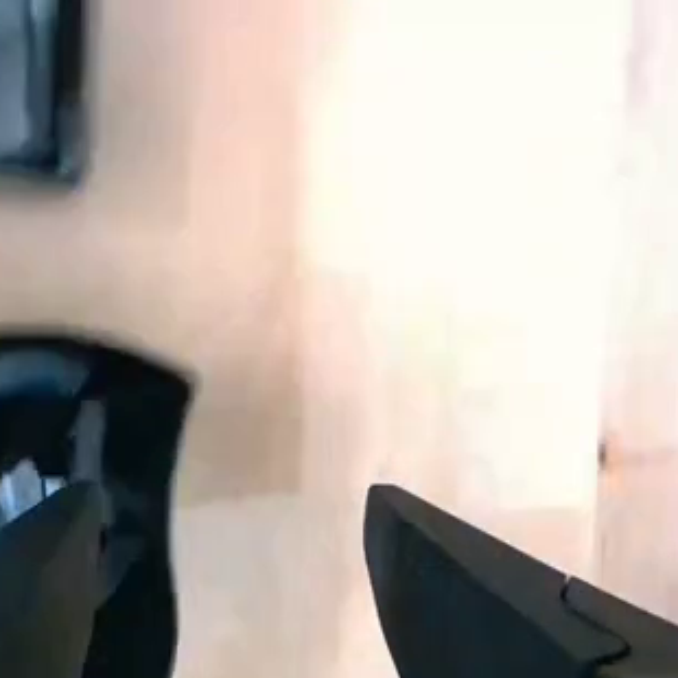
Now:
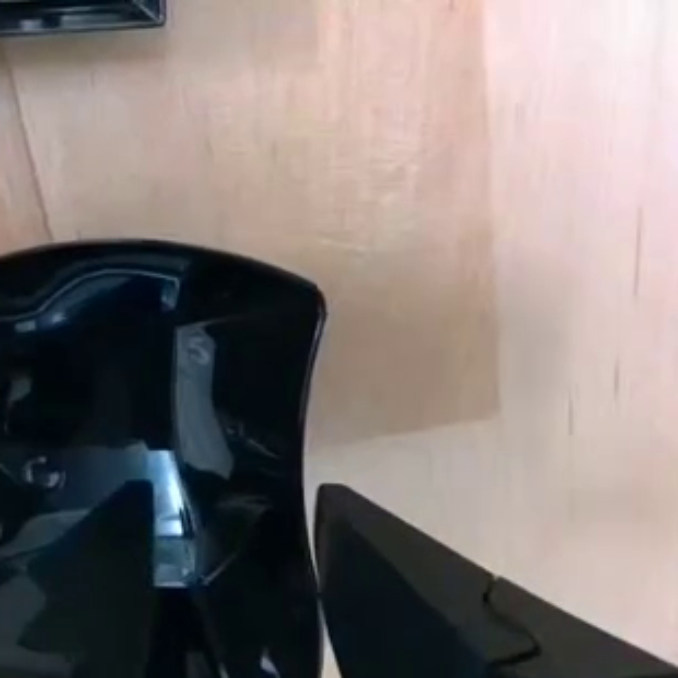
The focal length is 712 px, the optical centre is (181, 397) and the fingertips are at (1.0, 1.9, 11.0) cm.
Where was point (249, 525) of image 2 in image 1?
[129, 559]
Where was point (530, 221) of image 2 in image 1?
[327, 349]
